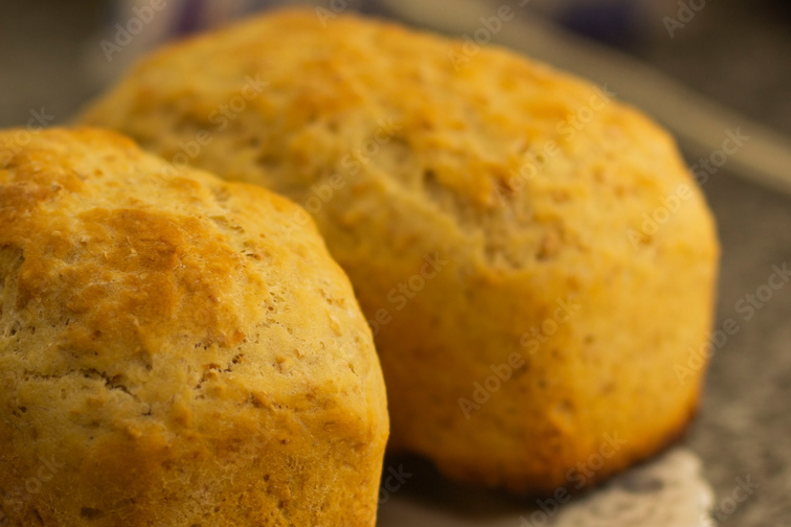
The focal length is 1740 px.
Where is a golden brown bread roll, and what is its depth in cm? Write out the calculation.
Position in the image: (465, 230)
Opposite edges: (198, 37), (695, 403)
Span in the image = sqrt((695 - 198)^2 + (403 - 37)^2) = 617 px
Actual span: about 11.5 cm
Distance from the camera = focal length * actual span / span in the image = 1740 * 11.5 / 617 = 32.4 cm
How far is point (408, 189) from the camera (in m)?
0.316
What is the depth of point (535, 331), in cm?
31.3
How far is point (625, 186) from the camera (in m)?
0.326
